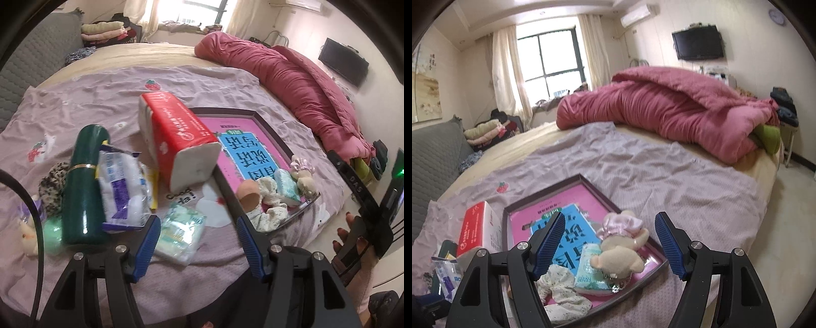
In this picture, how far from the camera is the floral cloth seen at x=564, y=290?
The camera is 0.145 meters from the floral cloth seen at x=564, y=290.

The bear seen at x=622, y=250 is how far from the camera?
I'd say 0.164 meters.

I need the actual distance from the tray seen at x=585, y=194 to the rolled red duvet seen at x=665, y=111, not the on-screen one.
The distance is about 0.419 meters.

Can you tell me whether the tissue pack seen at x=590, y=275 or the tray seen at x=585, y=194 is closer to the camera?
The tissue pack is nearer the lens.

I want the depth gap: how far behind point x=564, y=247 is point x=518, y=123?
Around 1.988 meters, I think.

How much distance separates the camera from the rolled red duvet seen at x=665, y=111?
Its depth is about 0.529 meters.

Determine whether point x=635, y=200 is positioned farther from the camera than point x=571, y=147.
no

